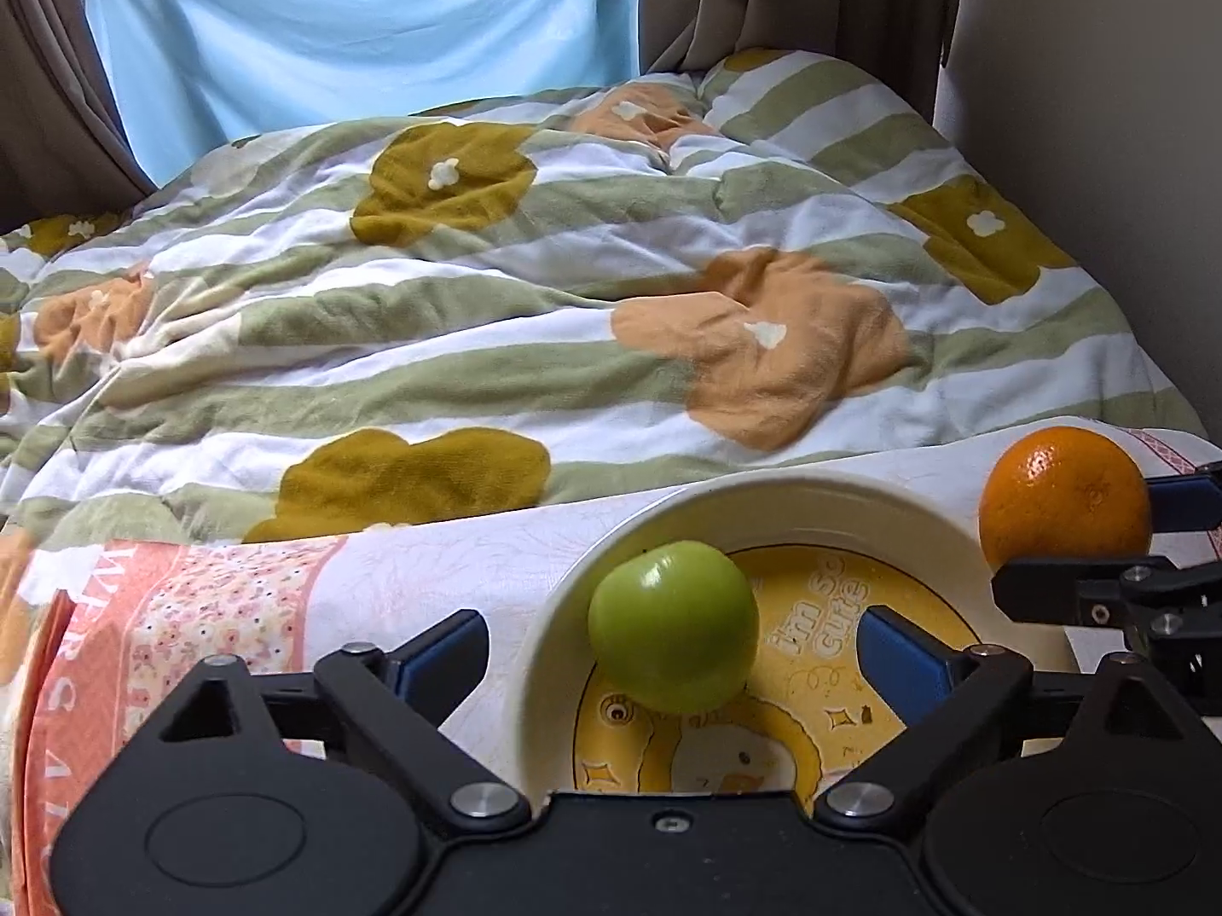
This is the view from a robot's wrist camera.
> Width of the green apple at (674, 613) please.
5.4 centimeters
> Find which of the soft printed cloth at (547, 298) and the green apple at (674, 613) lies farther from the camera.
The soft printed cloth
